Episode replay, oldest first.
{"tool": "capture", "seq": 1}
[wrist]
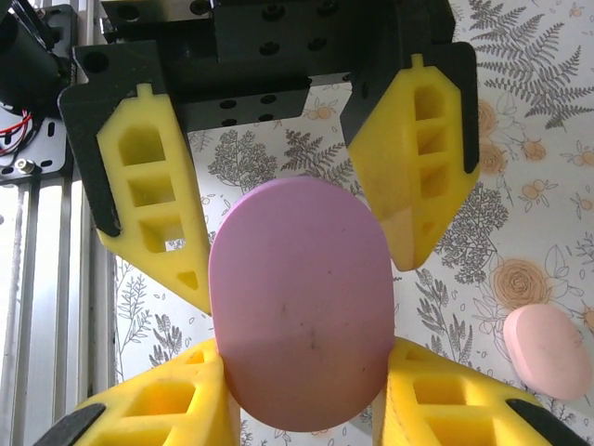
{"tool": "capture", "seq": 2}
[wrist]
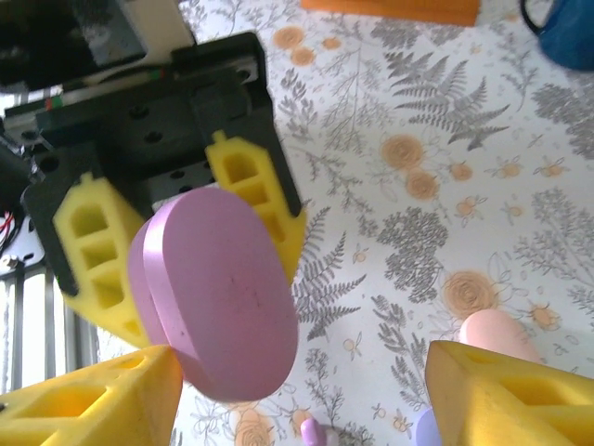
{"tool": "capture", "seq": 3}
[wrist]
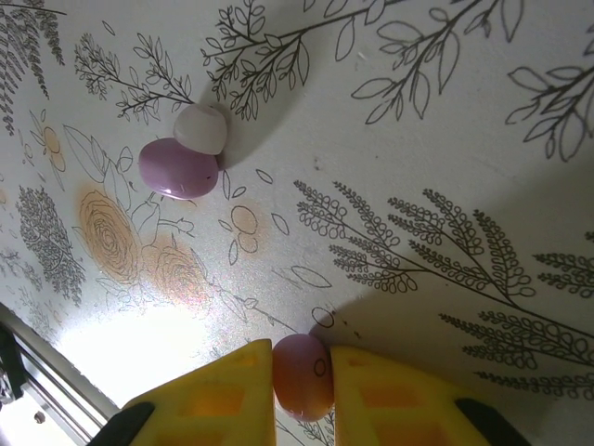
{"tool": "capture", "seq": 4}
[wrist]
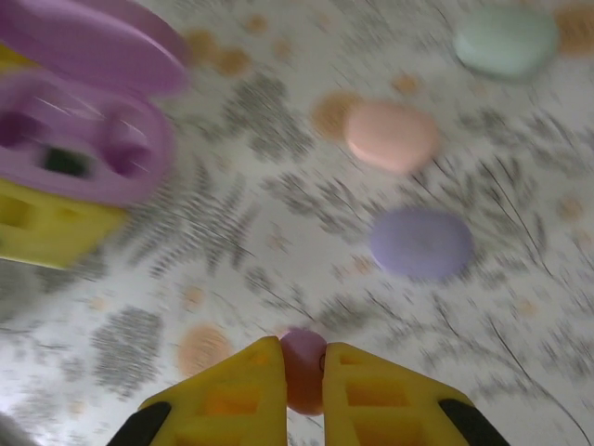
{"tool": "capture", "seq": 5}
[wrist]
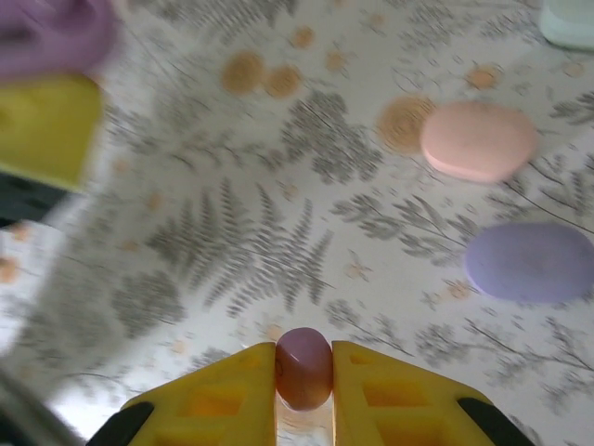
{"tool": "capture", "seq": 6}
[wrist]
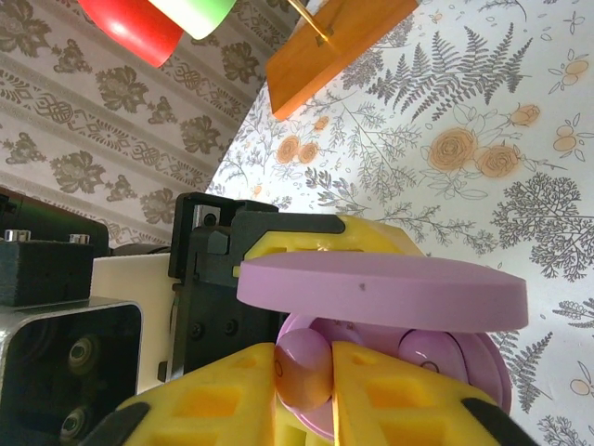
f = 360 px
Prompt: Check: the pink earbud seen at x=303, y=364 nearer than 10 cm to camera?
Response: yep

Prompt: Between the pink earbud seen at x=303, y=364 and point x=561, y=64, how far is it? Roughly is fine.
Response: about 31 cm

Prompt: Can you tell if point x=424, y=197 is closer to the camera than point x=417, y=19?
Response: yep

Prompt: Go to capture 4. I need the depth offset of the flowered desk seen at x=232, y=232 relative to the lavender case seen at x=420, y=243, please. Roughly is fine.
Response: about 5 cm

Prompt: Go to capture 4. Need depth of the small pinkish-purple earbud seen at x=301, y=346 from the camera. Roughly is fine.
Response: about 9 cm

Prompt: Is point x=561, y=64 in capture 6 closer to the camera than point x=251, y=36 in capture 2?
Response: nope

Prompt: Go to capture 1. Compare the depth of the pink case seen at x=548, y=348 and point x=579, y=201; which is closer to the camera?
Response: the pink case seen at x=548, y=348

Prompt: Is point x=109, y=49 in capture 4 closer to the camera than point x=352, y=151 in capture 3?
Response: nope

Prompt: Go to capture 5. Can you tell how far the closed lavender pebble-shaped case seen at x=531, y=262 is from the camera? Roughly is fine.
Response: about 18 cm

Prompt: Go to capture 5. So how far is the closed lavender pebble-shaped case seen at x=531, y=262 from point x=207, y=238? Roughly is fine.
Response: about 21 cm

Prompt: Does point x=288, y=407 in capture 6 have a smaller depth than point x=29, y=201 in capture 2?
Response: yep

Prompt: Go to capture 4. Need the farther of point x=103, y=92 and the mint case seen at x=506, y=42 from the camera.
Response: the mint case seen at x=506, y=42

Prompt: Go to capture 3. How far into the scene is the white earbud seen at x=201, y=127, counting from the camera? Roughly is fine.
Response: about 8 cm

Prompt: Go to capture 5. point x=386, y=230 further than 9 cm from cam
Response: yep

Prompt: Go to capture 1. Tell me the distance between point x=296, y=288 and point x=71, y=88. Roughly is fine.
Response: about 8 cm

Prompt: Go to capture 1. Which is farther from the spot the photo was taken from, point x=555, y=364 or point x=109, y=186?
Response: point x=555, y=364

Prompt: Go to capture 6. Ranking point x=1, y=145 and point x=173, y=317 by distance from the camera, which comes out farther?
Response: point x=1, y=145

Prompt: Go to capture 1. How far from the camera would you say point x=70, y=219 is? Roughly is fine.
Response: about 31 cm

